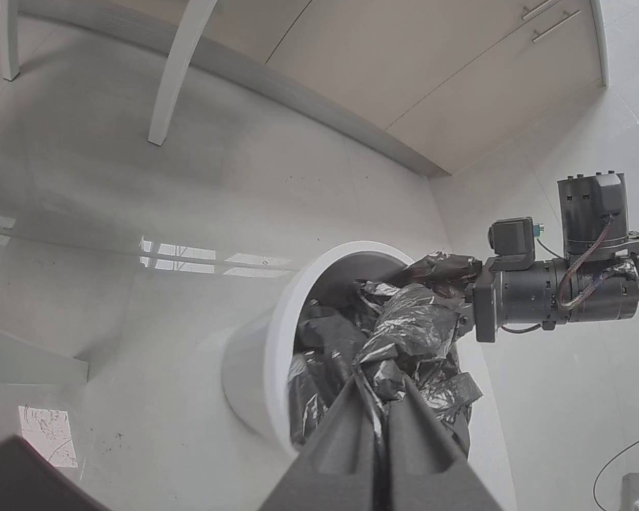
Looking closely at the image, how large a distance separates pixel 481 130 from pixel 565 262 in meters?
0.749

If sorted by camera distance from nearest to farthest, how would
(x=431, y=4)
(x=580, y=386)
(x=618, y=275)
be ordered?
1. (x=618, y=275)
2. (x=431, y=4)
3. (x=580, y=386)

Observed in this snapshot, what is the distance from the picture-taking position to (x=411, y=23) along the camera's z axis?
40.6 centimetres

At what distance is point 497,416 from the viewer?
691 mm

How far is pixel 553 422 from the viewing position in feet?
1.781

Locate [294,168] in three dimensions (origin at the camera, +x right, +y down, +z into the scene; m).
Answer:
(-0.061, -0.200, 0.604)

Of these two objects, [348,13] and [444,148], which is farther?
[444,148]

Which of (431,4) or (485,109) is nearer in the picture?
(431,4)

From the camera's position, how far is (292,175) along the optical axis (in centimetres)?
59.3

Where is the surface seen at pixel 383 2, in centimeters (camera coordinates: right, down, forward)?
(9.7, -47.8, 36.6)

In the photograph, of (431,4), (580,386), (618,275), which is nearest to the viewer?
(618,275)

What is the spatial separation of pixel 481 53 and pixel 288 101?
0.509 meters

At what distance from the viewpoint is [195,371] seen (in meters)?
0.344

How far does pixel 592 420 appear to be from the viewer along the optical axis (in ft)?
1.468

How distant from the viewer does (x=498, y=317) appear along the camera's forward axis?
0.181m

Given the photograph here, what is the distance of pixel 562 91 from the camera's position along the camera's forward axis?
509 millimetres

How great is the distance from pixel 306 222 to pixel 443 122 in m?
0.519

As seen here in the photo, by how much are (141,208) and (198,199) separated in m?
0.096

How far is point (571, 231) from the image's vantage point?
148 millimetres

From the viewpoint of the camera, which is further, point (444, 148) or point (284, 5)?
point (444, 148)

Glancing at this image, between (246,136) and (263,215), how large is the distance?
0.192 meters

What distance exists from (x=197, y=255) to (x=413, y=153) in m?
0.804

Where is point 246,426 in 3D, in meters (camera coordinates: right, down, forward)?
(-0.110, 0.238, 0.345)
